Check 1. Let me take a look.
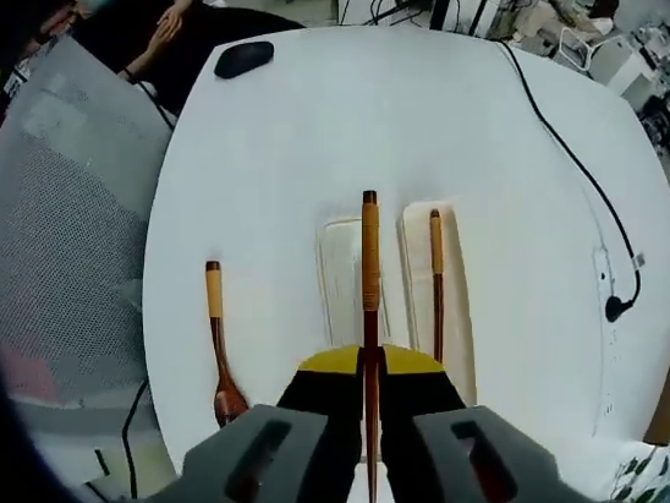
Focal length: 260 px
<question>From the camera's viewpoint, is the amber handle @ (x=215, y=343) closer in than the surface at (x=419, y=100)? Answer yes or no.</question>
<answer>Yes.</answer>
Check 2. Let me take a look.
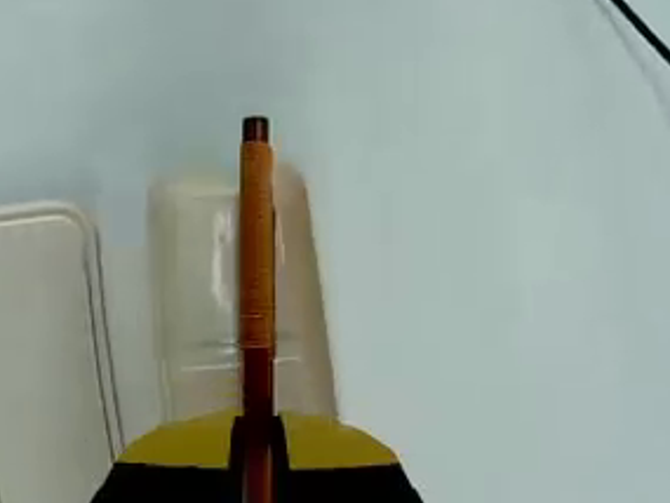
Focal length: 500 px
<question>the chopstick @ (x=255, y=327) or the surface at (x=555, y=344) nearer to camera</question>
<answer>The chopstick @ (x=255, y=327).</answer>
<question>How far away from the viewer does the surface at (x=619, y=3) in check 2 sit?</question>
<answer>Roughly 24.8 centimetres.</answer>
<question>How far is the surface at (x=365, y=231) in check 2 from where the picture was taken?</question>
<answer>Roughly 18.6 centimetres.</answer>
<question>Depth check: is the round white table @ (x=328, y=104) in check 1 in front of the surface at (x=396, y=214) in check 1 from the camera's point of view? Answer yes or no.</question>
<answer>No.</answer>
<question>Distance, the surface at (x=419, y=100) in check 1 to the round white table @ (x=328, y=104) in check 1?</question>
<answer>Roughly 11.9 centimetres.</answer>
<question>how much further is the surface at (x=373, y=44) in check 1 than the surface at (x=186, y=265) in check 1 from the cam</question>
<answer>Roughly 7.0 centimetres.</answer>
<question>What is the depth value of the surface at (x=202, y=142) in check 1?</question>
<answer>Roughly 28.5 centimetres.</answer>
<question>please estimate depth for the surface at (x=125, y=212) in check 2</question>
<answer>Roughly 16.7 centimetres.</answer>
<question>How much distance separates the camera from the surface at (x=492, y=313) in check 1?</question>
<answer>Roughly 21.6 centimetres.</answer>
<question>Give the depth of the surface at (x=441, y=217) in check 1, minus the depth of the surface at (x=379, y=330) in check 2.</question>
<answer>4.6 centimetres.</answer>
